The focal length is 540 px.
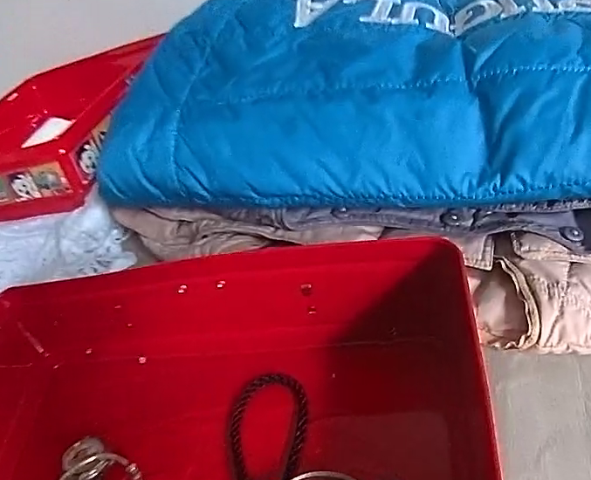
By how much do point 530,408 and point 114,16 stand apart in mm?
579

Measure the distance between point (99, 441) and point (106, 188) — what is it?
0.545 feet

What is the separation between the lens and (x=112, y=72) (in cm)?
59.7

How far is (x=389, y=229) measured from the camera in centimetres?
30.7

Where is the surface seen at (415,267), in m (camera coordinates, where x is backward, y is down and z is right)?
(-0.234, 0.011, 0.053)

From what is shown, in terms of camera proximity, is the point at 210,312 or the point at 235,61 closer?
the point at 210,312

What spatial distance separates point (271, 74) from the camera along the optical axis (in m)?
0.312

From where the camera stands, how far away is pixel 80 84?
0.617 m

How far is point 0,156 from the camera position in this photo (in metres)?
0.414

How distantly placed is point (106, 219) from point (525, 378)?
30.1cm

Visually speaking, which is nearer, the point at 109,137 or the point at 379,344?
the point at 379,344

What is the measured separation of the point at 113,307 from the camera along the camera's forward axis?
10.80 inches

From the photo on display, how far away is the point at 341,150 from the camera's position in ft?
0.925

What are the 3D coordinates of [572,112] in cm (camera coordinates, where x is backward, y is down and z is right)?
(-23.9, -7.0, 13.5)

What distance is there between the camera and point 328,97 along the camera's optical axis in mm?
291

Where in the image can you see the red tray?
[437, 324]

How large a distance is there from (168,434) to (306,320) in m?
0.091

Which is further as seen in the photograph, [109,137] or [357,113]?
[109,137]
